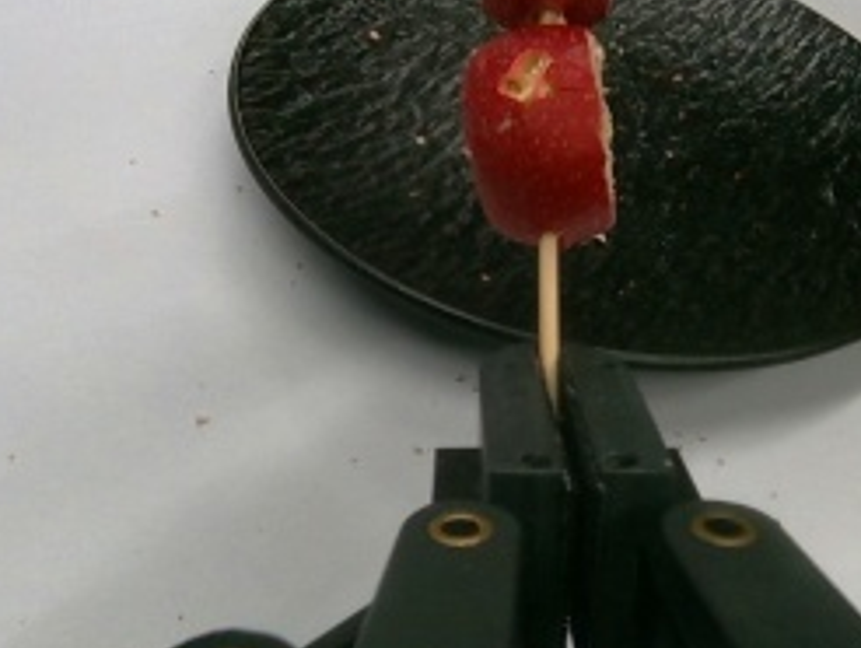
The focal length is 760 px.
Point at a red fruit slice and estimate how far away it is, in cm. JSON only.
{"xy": [537, 127], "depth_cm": 8.4}
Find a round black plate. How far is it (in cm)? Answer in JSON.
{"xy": [785, 232], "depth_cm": 20.5}
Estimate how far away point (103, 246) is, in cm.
19.2
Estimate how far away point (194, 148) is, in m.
0.220
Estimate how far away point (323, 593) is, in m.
0.143
